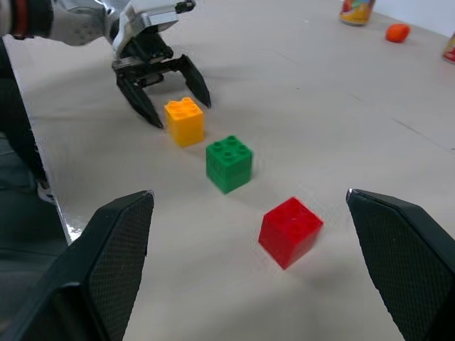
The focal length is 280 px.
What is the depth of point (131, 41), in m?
0.298
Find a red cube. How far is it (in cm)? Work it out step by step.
Position in the image: (291, 227)
Edge pixels: (268, 251), (309, 210)
Apparent span = √((309 − 268)² + (251 − 210)²) = 58 px
Actual span ≈ 4.3 cm
Distance from the camera = focal length × actual span / apparent span = 280 × 4.3 / 58 = 20.8 cm
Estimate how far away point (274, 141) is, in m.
0.310
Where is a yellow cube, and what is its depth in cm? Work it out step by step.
Position in the image: (183, 114)
Edge pixels: (180, 101), (191, 144)
Apparent span = √((191 − 180)² + (144 − 101)²) = 44 px
Actual span ≈ 4.5 cm
Distance from the camera = focal length × actual span / apparent span = 280 × 4.5 / 44 = 28.6 cm
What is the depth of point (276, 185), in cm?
26.4
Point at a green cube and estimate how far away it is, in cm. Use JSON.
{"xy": [229, 158], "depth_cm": 23.4}
